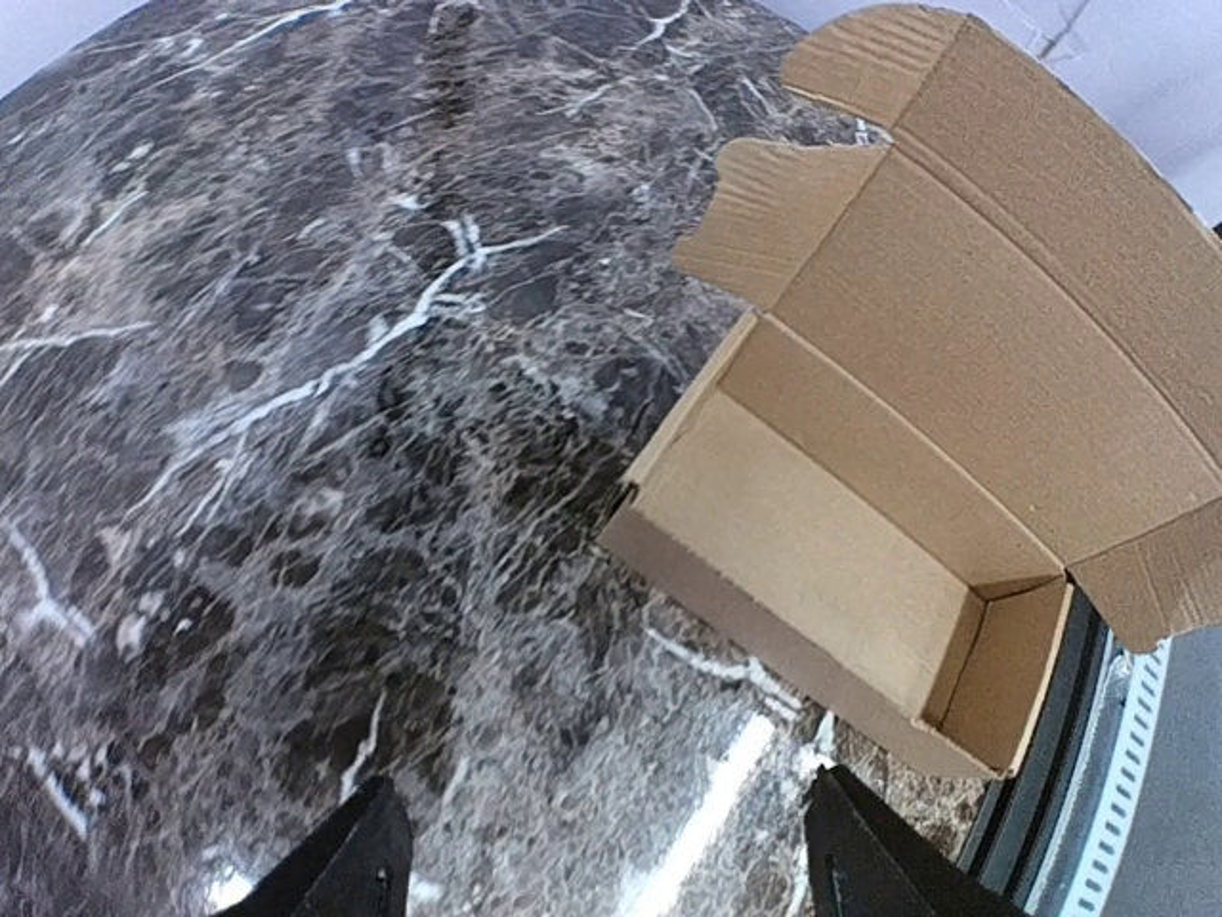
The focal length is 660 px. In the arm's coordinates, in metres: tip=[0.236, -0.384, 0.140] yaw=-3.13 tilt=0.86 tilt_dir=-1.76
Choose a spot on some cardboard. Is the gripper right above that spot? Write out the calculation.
Cardboard: at (957, 415)
Where the gripper would land: (522, 770)
Gap right in the picture ≈ 0.145 m
Gap up in the picture ≈ 0.112 m
Picture right, in the arm's axes = (cos(yaw), sin(yaw)) = (cos(-3.13), sin(-3.13)) = (-1.000, -0.012)
Picture up, in the arm's axes = (-sin(yaw), cos(yaw)) = (0.012, -1.000)
Move = gap right × picture right + gap up × picture up = 0.145 × (-1.000, -0.012) + 0.112 × (0.012, -1.000) = (-0.144, -0.114) m
New position = tip + move = (0.236, -0.384) + (-0.144, -0.114) = (0.092, -0.498) m
Distance to move = √((-0.144)² + (-0.114)²) = 0.184 m
Lined up (within 0.02 m)? 0.184 ≥ 0.02, so no
